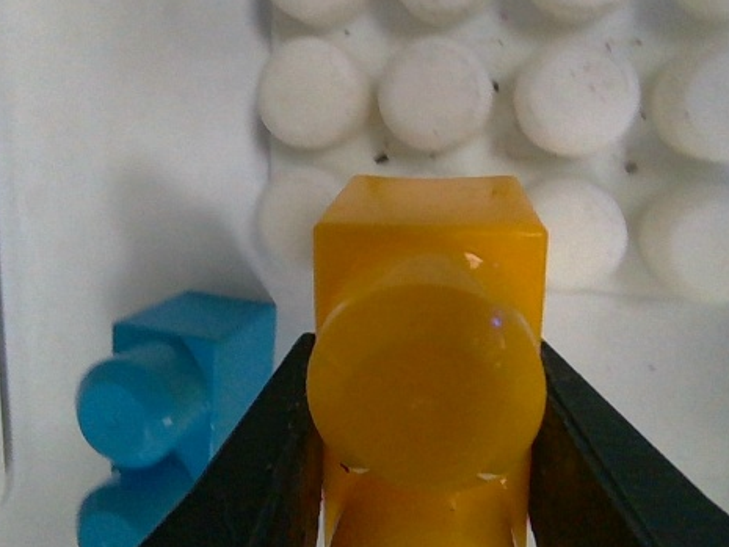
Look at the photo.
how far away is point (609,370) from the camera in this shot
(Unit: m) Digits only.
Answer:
0.179
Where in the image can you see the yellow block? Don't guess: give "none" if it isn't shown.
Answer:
(428,331)
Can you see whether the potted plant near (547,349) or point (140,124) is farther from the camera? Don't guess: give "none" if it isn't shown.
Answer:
none
